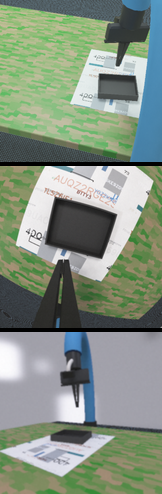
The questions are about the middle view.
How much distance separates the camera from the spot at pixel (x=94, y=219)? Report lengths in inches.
8.6 in.
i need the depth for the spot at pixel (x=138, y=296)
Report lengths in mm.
311 mm.
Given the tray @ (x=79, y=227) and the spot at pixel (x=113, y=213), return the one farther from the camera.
The tray @ (x=79, y=227).
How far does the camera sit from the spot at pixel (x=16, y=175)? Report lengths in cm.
17.7 cm.
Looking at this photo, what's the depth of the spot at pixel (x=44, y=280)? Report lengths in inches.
10.8 in.
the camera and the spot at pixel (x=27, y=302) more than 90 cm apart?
Yes.
